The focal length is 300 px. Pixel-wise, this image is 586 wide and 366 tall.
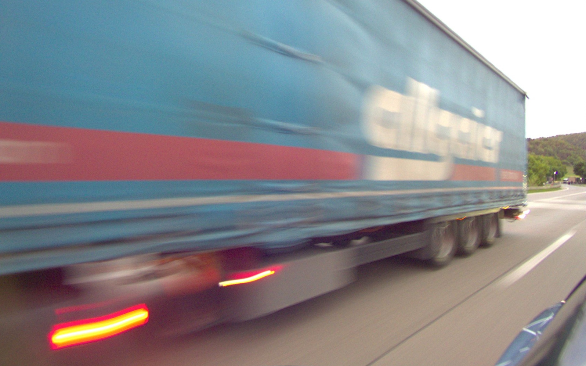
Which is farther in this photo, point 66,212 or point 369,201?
point 369,201

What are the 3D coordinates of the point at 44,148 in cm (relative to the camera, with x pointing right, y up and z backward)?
(-132, 16, -163)

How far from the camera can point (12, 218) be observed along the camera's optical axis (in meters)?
1.54

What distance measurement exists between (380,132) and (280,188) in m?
1.72

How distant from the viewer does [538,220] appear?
11.4 m

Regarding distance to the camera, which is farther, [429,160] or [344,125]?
[429,160]

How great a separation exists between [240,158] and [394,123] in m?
2.46

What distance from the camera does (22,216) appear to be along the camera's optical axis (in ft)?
5.16

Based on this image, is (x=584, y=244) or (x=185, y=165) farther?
(x=584, y=244)

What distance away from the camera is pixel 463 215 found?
18.5 feet

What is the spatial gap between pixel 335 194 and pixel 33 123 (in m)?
2.33

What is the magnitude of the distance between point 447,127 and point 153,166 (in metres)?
4.87

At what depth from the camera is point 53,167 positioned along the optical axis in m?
1.66

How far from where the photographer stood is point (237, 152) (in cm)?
240

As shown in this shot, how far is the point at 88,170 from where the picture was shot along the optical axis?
69.1 inches

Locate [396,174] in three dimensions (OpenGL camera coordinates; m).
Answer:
(1.43, 0.06, -4.05)

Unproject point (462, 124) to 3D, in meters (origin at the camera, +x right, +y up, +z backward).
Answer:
(3.22, 0.97, -5.61)

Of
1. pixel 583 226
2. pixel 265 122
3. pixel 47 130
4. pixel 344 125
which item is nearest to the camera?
pixel 47 130

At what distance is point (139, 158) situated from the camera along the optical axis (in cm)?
195

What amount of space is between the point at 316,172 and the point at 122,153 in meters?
1.70

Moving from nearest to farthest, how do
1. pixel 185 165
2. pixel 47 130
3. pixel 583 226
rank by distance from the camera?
pixel 47 130 → pixel 185 165 → pixel 583 226

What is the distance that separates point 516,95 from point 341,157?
7.44 m

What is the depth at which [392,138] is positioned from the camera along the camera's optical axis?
3.94 metres
